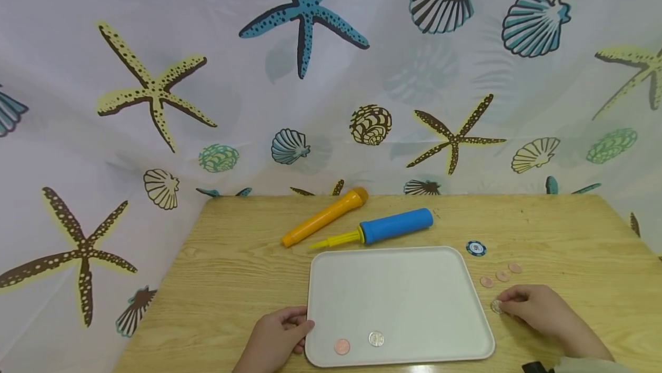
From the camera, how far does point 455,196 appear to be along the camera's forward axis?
68.7 centimetres

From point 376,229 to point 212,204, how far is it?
436 mm

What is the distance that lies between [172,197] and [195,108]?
226 millimetres

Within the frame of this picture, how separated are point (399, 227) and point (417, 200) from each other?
13.4 cm

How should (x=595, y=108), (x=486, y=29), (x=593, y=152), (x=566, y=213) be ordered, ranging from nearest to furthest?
(x=486, y=29), (x=595, y=108), (x=593, y=152), (x=566, y=213)

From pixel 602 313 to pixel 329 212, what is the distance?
546mm

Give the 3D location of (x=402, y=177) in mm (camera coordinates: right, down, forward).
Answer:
(171, -24, 656)

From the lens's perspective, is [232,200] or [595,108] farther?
[232,200]

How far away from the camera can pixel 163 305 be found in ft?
1.80

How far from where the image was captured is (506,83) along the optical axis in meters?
0.47

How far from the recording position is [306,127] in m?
0.56

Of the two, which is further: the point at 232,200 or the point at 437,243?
the point at 232,200

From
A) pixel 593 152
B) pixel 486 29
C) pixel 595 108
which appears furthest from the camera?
pixel 593 152

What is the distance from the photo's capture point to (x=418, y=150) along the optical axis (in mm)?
584

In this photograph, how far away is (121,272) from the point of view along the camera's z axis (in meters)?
0.49

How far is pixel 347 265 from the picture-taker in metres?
0.56

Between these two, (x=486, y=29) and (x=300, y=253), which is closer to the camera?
(x=486, y=29)

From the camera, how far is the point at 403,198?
69.7 centimetres

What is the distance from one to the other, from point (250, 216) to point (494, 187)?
0.61 meters

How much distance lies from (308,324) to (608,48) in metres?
0.69

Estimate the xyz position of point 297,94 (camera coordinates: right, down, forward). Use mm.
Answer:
(-60, -185, 513)

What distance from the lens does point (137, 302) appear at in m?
0.53

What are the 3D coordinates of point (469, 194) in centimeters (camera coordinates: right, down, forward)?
(35.1, 2.1, 68.4)
